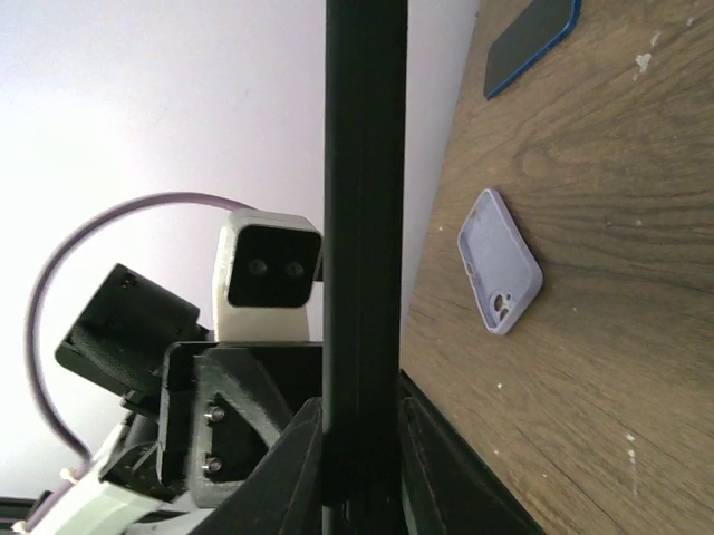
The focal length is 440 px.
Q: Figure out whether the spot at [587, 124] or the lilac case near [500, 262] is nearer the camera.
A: the spot at [587, 124]
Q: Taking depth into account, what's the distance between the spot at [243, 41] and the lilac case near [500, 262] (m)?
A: 0.491 m
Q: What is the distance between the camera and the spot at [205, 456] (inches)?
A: 6.8 in
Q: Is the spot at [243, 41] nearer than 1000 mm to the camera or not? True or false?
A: true
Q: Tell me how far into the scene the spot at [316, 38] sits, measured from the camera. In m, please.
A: 0.647 m
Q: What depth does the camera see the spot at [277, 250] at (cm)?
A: 20.3 cm
